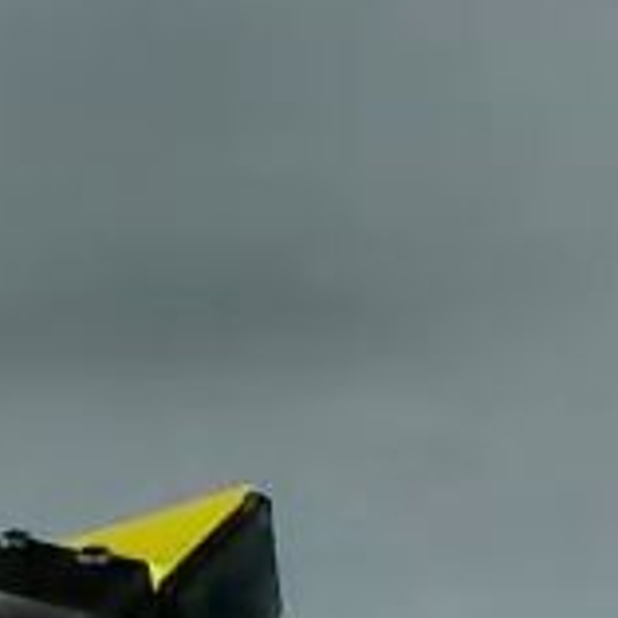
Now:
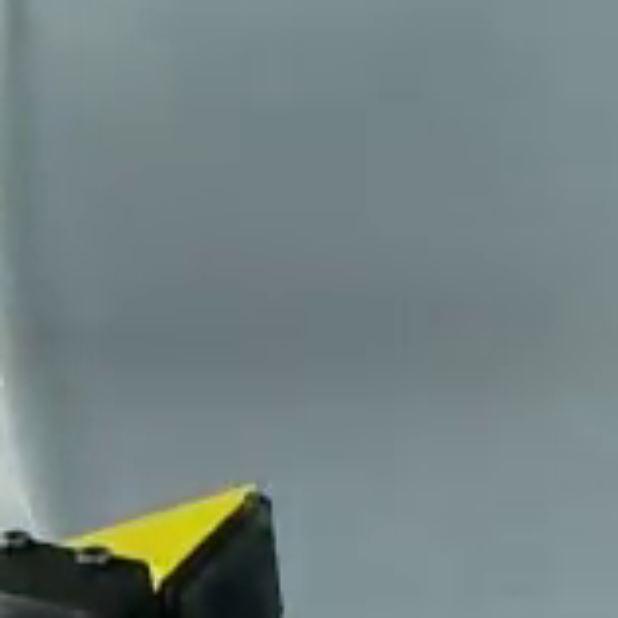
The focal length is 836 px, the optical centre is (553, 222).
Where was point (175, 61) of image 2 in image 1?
out of view
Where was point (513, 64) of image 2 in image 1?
[225, 14]
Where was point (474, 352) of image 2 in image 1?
[207, 336]
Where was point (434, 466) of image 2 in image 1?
[184, 460]
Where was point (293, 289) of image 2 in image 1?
[20, 280]
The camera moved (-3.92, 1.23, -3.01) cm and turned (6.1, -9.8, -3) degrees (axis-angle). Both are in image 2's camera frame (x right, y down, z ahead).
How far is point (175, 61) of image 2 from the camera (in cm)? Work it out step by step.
Match in image 1: out of view, so can't triangulate
Estimated depth ~ 27.3 cm
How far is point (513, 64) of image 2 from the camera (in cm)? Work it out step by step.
Match in image 1: (225, 14)
Lens distortion: too large to triangulate
Estimated depth ~ 27.1 cm
